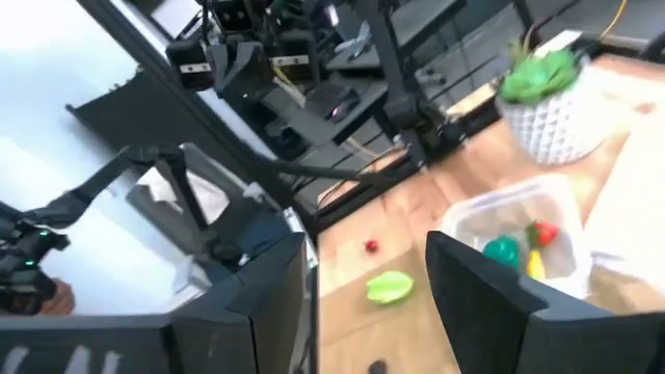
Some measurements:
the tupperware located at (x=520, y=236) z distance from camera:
49 centimeters
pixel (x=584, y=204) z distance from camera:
47 centimeters
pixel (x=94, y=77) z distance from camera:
306 centimeters
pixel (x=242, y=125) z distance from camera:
383 centimeters
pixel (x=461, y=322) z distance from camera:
8 centimeters
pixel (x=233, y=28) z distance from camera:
40 centimeters
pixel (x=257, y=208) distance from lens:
203 centimeters
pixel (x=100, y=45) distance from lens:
315 centimeters
